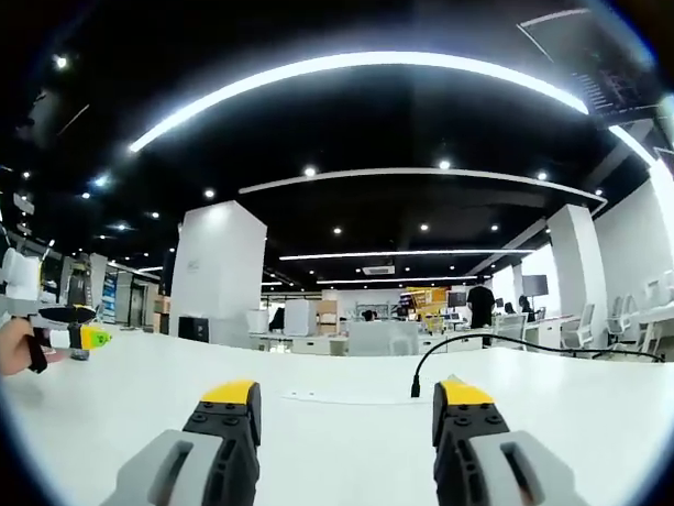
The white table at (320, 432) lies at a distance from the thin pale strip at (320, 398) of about 0.5 feet.
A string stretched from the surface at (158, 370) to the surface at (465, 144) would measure 10.6 feet.
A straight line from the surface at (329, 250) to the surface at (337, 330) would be 9.2 feet long.
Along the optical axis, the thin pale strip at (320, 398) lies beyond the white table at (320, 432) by 0.4 feet.
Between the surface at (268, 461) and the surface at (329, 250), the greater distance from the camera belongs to the surface at (329, 250).
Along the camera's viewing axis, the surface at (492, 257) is 16.9 feet out.
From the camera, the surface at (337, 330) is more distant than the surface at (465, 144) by 2.3 feet.
